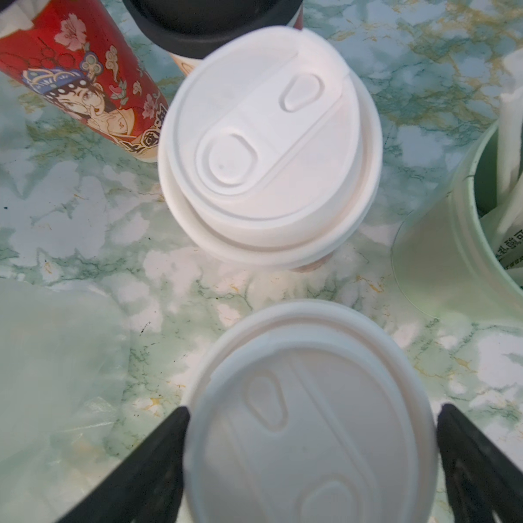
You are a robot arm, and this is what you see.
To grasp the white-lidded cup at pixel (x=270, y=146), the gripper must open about three inches.
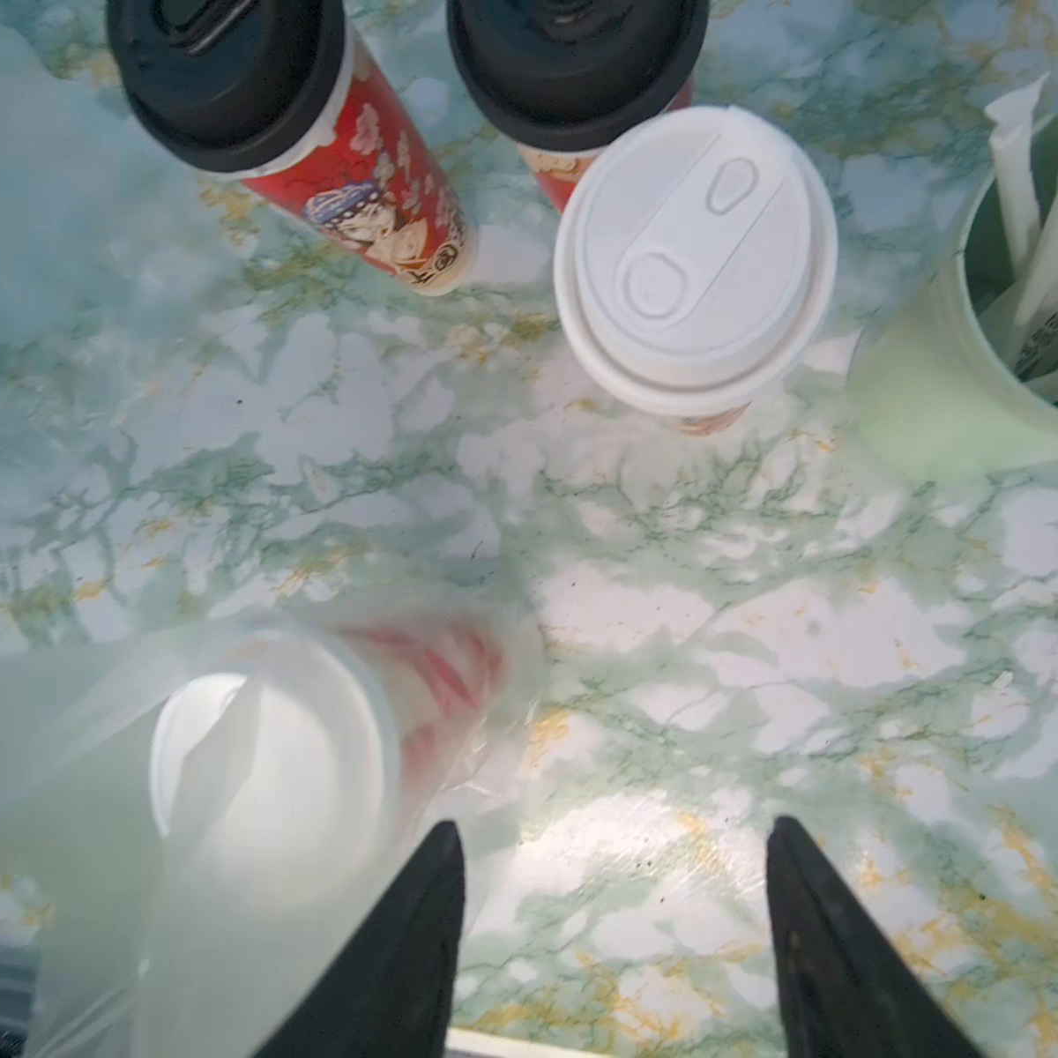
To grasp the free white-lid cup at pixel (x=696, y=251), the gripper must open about three inches.
